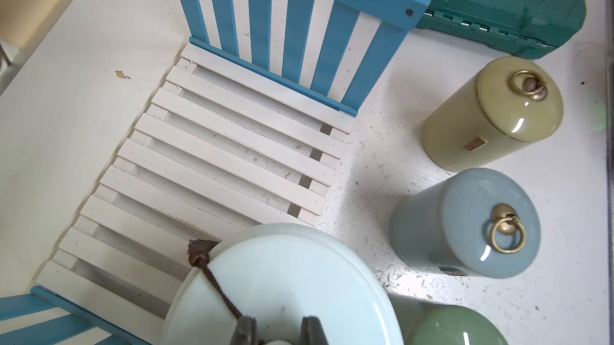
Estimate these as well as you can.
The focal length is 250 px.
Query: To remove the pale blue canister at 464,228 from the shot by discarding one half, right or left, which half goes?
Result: Right.
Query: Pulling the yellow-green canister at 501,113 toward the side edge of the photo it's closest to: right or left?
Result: Right.
